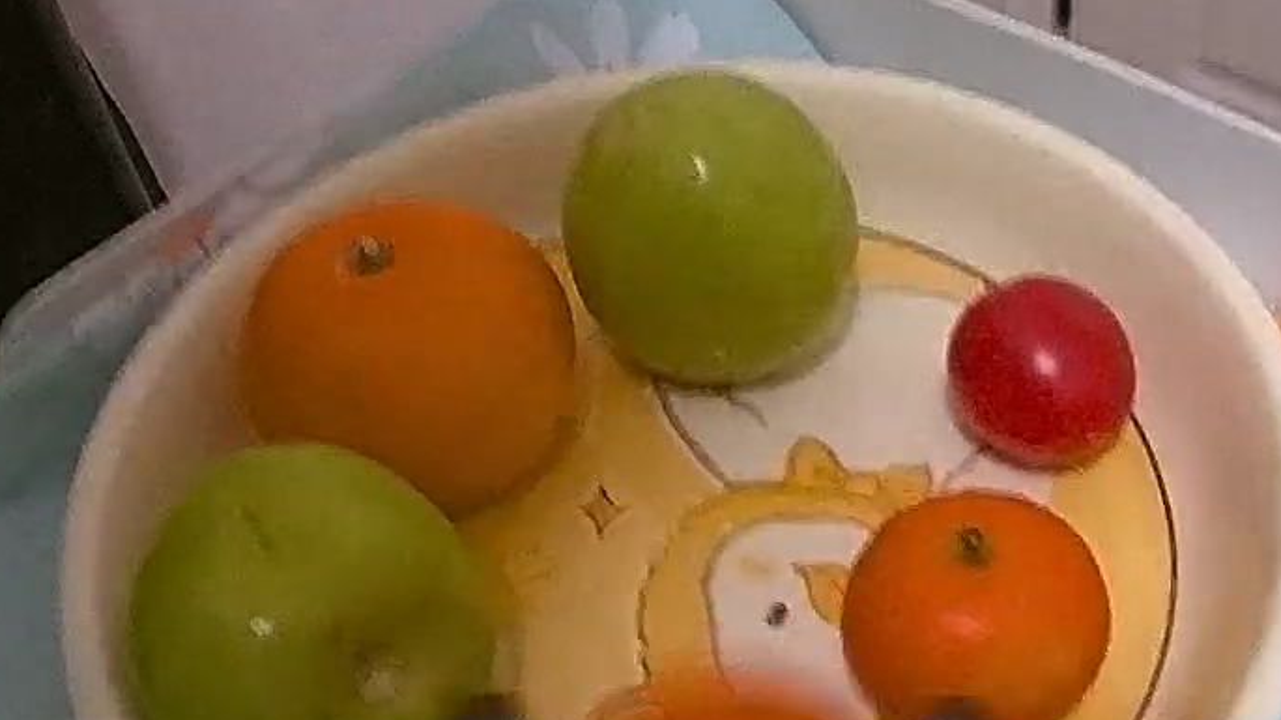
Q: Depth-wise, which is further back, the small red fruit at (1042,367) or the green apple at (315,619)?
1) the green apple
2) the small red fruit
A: 2
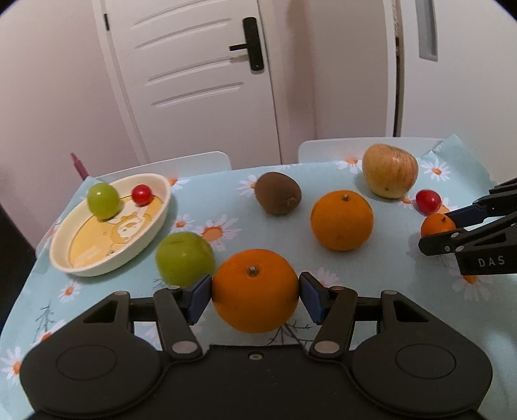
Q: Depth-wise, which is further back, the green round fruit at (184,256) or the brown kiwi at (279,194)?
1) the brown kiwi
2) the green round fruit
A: 1
